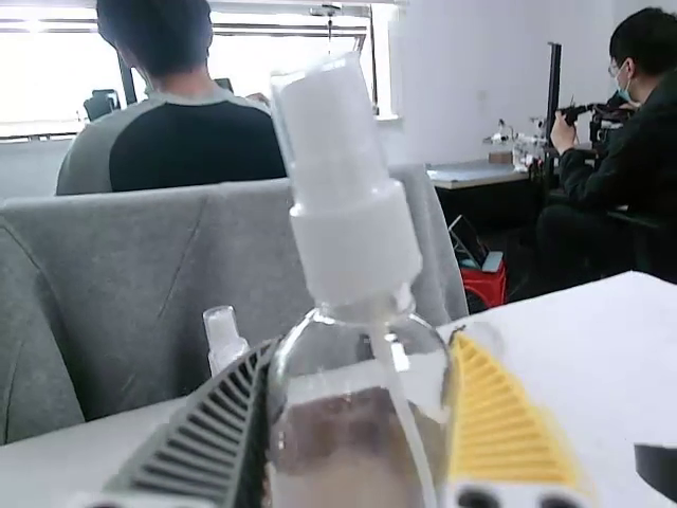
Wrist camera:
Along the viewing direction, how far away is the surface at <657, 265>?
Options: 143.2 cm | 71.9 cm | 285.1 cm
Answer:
143.2 cm
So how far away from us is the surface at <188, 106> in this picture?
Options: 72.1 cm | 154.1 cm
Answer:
72.1 cm
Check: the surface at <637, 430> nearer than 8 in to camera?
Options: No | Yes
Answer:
No
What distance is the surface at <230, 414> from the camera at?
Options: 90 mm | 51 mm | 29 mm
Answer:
90 mm
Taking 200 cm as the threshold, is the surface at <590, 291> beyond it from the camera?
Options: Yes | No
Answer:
No
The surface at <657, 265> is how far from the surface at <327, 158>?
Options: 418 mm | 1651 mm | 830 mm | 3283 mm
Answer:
1651 mm
